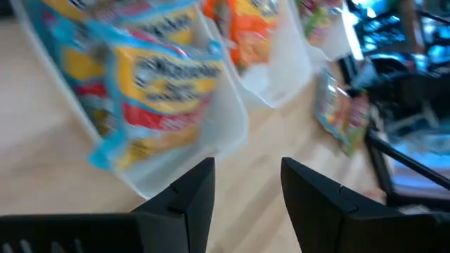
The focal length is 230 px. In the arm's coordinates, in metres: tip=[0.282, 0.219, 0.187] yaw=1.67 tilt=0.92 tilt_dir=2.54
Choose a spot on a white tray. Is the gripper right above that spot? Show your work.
White tray: at (149, 176)
Spot straight below the gripper: (126, 185)
Error right in the image ≈ 0.023 m
Error up in the image ≈ 0.011 m
Image right, in the arm's axes = (cos(yaw), sin(yaw)) = (cos(1.67), sin(1.67)) = (-0.099, 0.995)
Image up, in the arm's axes = (-sin(yaw), cos(yaw)) = (-0.995, -0.099)
Move = error right × image right + error up × image up = 0.023 × (-0.099, 0.995) + 0.011 × (-0.995, -0.099) = (-0.013, 0.022) m
Target = tip + move = (0.282, 0.219) + (-0.013, 0.022) = (0.269, 0.241) m
Distance to move = √((-0.013)² + 0.022²) = 0.026 m
Lined up (within 0.02 m)? 0.026 ≥ 0.02, so no
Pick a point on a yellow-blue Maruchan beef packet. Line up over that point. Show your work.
Yellow-blue Maruchan beef packet: at (163, 74)
Spot straight below the gripper: (126, 185)
Error right in the image ≈ -0.015 m (as if seen from straight overhead; perspective puts the point's pixel right of the landing spot)
Error up in the image ≈ 0.079 m
Image right, in the arm's axes = (cos(yaw), sin(yaw)) = (cos(1.67), sin(1.67)) = (-0.099, 0.995)
Image up, in the arm's axes = (-sin(yaw), cos(yaw)) = (-0.995, -0.099)
Move = error right × image right + error up × image up = -0.015 × (-0.099, 0.995) + 0.079 × (-0.995, -0.099) = (-0.077, -0.023) m
Target = tip + move = (0.282, 0.219) + (-0.077, -0.023) = (0.205, 0.196) m
Distance to move = √((-0.077)² + (-0.023)²) = 0.080 m
Lined up already (within 0.02 m)? 0.080 ≥ 0.02, so no
